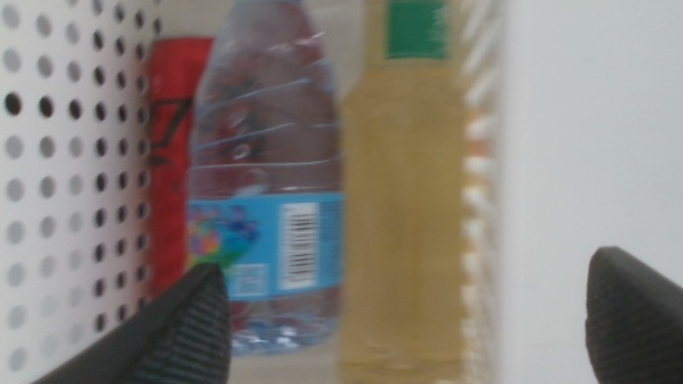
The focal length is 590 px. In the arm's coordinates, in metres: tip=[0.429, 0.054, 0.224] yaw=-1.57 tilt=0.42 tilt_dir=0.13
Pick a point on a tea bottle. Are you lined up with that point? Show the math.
Tea bottle: at (401, 190)
Going straight down, the gripper lands at: (425, 239)
Gap right in the image ≈ -0.010 m
Gap up in the image ≈ 0.021 m
Image right, in the arm's axes = (cos(yaw), sin(yaw)) = (cos(-1.57), sin(-1.57)) = (0.001, -1.000)
Image up, in the arm's axes = (-sin(yaw), cos(yaw)) = (1.000, 0.001)
Move = gap right × image right + gap up × image up = -0.010 × (0.001, -1.000) + 0.021 × (1.000, 0.001) = (0.021, 0.010) m
Target = tip + move = (0.429, 0.054) + (0.021, 0.010) = (0.450, 0.064) m
Length of the move = √(0.021² + 0.010²) = 0.023 m
Lined up (within 0.02 m)? 0.023 ≥ 0.02, so no
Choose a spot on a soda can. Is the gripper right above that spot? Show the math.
Soda can: at (174, 163)
Going straight down, the gripper lands at: (425, 239)
Gap right in the image ≈ -0.120 m
Gap up in the image ≈ 0.037 m
Image right, in the arm's axes = (cos(yaw), sin(yaw)) = (cos(-1.57), sin(-1.57)) = (0.001, -1.000)
Image up, in the arm's axes = (-sin(yaw), cos(yaw)) = (1.000, 0.001)
Move = gap right × image right + gap up × image up = -0.120 × (0.001, -1.000) + 0.037 × (1.000, 0.001) = (0.037, 0.120) m
Target = tip + move = (0.429, 0.054) + (0.037, 0.120) = (0.466, 0.174) m
Length of the move = √(0.037² + 0.120²) = 0.126 m
Lined up (within 0.02 m)? 0.126 ≥ 0.02, so no
